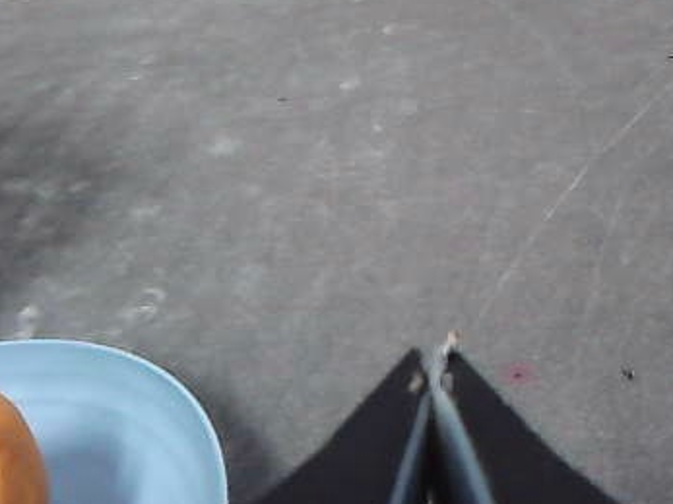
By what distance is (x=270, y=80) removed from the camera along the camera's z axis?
1.770 ft

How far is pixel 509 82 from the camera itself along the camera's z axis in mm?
477

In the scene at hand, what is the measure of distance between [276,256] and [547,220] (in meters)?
0.118

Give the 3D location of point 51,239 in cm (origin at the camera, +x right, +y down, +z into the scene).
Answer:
(-13.3, -0.7, 43.1)

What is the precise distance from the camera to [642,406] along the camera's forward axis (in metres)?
0.274

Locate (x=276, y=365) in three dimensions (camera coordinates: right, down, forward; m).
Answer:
(-0.022, 0.041, 0.328)

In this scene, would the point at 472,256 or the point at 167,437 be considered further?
the point at 472,256

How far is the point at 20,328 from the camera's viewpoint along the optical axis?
0.378 m

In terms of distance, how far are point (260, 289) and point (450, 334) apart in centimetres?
9.0

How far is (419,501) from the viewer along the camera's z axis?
4.45 inches

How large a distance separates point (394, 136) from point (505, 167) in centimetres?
7.1

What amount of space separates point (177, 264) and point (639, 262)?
0.197 meters

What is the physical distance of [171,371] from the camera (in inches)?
13.27

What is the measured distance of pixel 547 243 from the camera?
0.352 m

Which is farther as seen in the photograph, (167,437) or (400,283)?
(400,283)

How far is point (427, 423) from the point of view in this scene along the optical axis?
0.111 m

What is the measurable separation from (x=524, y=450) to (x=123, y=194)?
1.259 ft

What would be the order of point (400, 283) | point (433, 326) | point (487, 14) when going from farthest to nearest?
point (487, 14) > point (400, 283) > point (433, 326)

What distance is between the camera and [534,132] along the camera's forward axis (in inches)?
16.78

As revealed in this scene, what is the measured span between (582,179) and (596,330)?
0.101 m

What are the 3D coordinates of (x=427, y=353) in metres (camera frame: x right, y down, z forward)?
(0.033, 0.037, 0.315)

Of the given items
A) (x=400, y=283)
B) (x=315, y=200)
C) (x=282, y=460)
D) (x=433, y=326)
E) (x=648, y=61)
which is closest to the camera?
(x=282, y=460)

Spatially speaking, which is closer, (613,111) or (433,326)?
(433,326)
